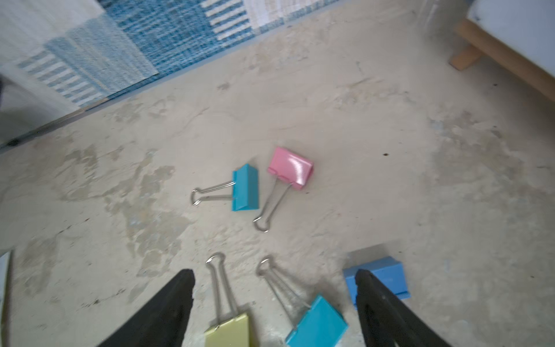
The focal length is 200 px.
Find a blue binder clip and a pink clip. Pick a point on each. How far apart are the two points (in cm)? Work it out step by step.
Blue binder clip: pixel (243, 198), depth ≈ 23.4 cm
Pink clip: pixel (290, 166), depth ≈ 23.5 cm
Offset in the image plane ≈ 6.6 cm
Depth offset = 23.5 - 23.4 = 0.1 cm
Total distance = √(offset in the image plane² + depth offset²) = √(6.6² + 0.1²) = 6.6 cm
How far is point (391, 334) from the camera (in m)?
0.068
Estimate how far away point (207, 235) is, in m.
0.252
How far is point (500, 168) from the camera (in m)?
0.200
